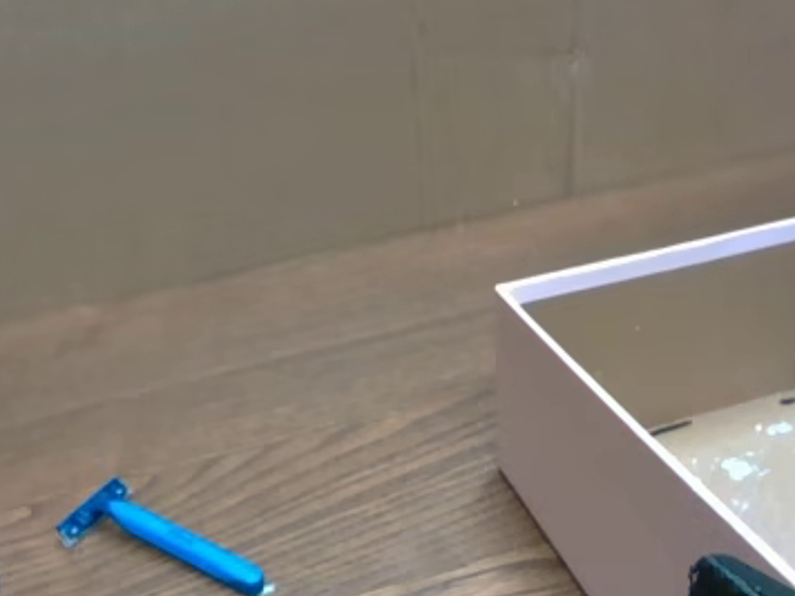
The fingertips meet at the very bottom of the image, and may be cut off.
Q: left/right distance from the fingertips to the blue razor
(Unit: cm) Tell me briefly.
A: From here, 8.6 cm to the left.
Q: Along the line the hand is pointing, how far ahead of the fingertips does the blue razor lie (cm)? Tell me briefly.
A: Approx. 19.1 cm.
